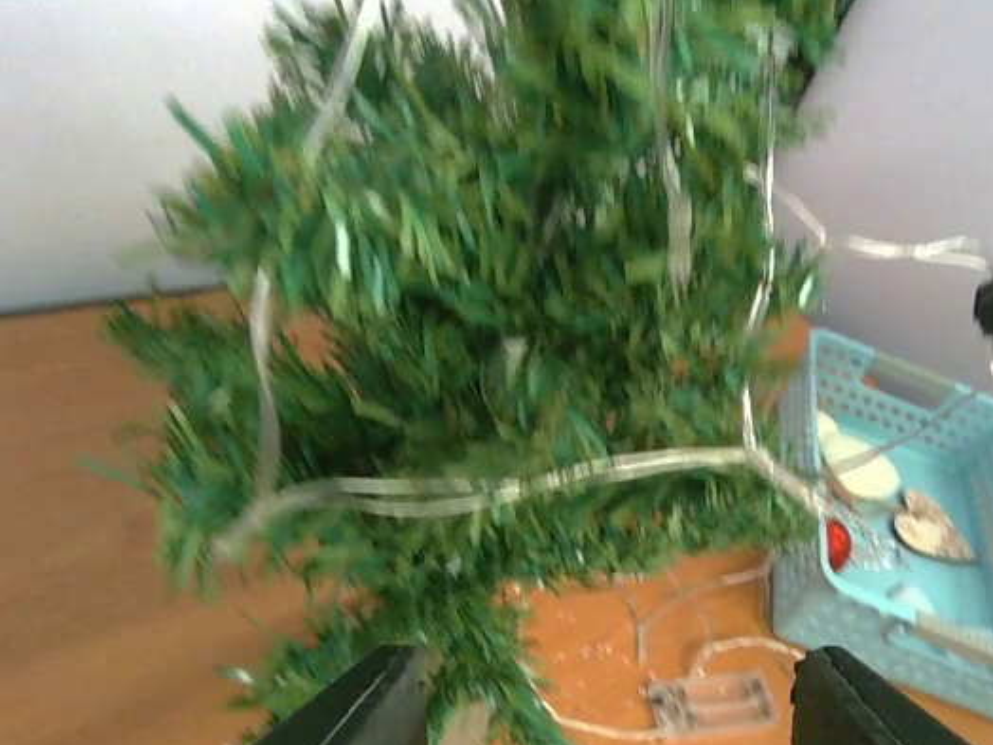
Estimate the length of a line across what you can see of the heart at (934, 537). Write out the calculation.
Actual size: about 6.2 cm
Edge pixels: (904, 507), (959, 562)
Size in pixels = sqrt((959 - 904)^2 + (562 - 507)^2) = 78 px
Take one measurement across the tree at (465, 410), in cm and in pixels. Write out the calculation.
Actual size: about 13.7 cm
Edge pixels: (168, 399), (740, 421)
Size in pixels = sqrt((740 - 168)^2 + (421 - 399)^2) = 572 px
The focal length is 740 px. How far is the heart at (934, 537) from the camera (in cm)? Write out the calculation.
Distance = focal length * actual size / size in pixels = 740 * 6.2 / 78 = 58.8 cm
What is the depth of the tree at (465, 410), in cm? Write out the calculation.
Distance = focal length * actual size / size in pixels = 740 * 13.7 / 572 = 17.7 cm
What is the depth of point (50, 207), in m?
0.48
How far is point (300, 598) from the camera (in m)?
0.42
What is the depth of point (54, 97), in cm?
43.9
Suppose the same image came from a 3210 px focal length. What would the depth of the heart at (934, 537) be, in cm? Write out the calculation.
Distance = focal length * actual size / size in pixels = 3210 * 6.2 / 78 = 255.2 cm
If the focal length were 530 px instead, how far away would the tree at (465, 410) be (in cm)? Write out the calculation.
Distance = focal length * actual size / size in pixels = 530 * 13.7 / 572 = 12.7 cm
